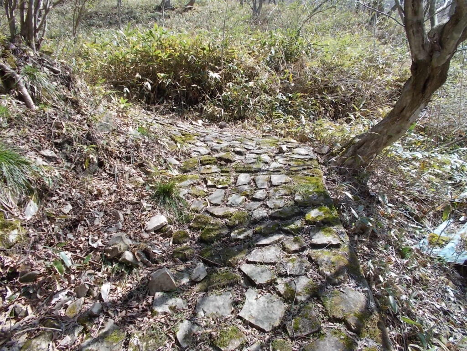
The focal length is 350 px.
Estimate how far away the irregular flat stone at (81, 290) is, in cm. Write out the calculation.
Endpoints: (74, 290), (88, 290)
Physical span ~ 8.3 cm
Span in the image = 88 - 74 = 14 px
Distance = focal length * physical span / span in the image = 350 * 8.3 / 14 = 207.5 cm
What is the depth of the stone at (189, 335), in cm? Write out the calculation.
Endpoints: (191, 322), (180, 346)
Physical span ~ 13.9 cm
Span in the image = sqrt((191 - 180)**2 + (346 - 322)**2) = 26 px
Distance = focal length * physical span / span in the image = 350 * 13.9 / 26 = 187.1 cm
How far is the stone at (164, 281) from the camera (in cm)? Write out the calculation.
Endpoints: (148, 287), (175, 281)
Physical span ~ 17.2 cm
Span in the image = sqrt((175 - 148)**2 + (287 - 281)**2) = 28 px
Distance = focal length * physical span / span in the image = 350 * 17.2 / 28 = 215.0 cm
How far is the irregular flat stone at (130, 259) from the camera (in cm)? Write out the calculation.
Endpoints: (120, 256), (139, 264)
Physical span ~ 13.8 cm
Span in the image = sqrt((139 - 120)**2 + (264 - 256)**2) = 21 px
Distance = focal length * physical span / span in the image = 350 * 13.8 / 21 = 230.0 cm
